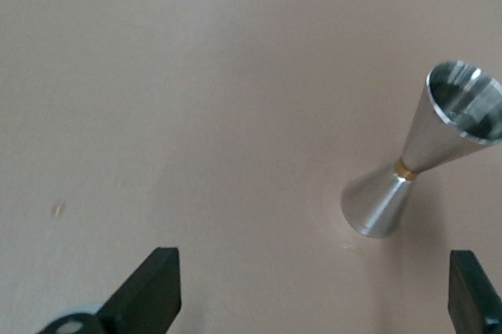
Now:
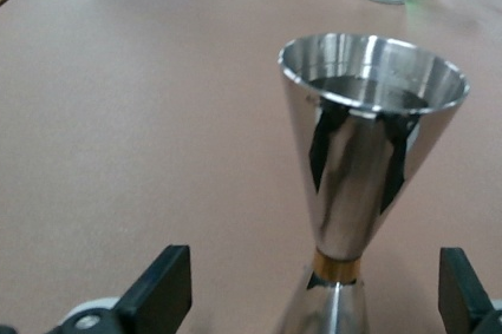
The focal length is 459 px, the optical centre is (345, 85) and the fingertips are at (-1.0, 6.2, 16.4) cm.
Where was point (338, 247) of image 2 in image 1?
[412, 163]
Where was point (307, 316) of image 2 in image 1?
[378, 184]
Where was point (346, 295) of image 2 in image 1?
[404, 185]
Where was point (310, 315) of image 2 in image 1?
[379, 185]
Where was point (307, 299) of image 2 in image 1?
[386, 177]
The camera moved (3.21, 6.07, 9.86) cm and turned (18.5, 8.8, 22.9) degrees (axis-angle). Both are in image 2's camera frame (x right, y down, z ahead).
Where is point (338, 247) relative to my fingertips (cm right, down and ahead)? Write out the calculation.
In image 1: (412, 163)
Lens distortion: small
Without the rotation = (412, 163) rotated by (-18.5, -8.8, -22.9) degrees = (404, 301)
Parallax in x = 404 − 338 = 66 px
Pixels from centre = 404 − 345 = 59 px
Depth = (focal length × move right − pixels from centre × move ahead) ÷ parallax = (459 × 3.21 − 59 × 9.86) ÷ 66 = (1473.39 − 581.74) ÷ 66 = 891.65 ÷ 66 = 13.5 cm
Right of the camera = (x − centre x) × depth ÷ focal length = (338 − 345) × 13.5 ÷ 459 = -0.2 cm
Down from the camera = (y − centre y) × depth ÷ focal length = (247 − 85) × 13.5 ÷ 459 = 4.8 cm
From the fingertips = (right, down, depth) − fingertips = (-0.2, 4.8, 13.5) − (-1.0, 6.2, 16.4) = (0.8, -1.4, -2.9) cm
Between the fingers? maybe
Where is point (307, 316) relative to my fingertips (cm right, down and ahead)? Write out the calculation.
In image 1: (378, 184)
Lens distortion: small
Without the rotation = (378, 184) rotated by (-18.5, -8.8, -22.9) degrees = (381, 342)
Parallax in x = 381 − 307 = 74 px
Pixels from centre = 381 − 345 = 36 px
Depth = (focal length × move right − pixels from centre × move ahead) ÷ parallax = (459 × 3.21 − 36 × 9.86) ÷ 74 = (1473.39 − 354.96) ÷ 74 = 1118.43 ÷ 74 = 15.1 cm
Right of the camera = (x − centre x) × depth ÷ focal length = (307 − 345) × 15.1 ÷ 459 = -1.3 cm
Down from the camera = (y − centre y) × depth ÷ focal length = (316 − 85) × 15.1 ÷ 459 = 7.6 cm
From the fingertips = (right, down, depth) − fingertips = (-1.3, 7.6, 15.1) − (-1.0, 6.2, 16.4) = (-0.3, 1.4, -1.3) cm
Between the fingers? maybe
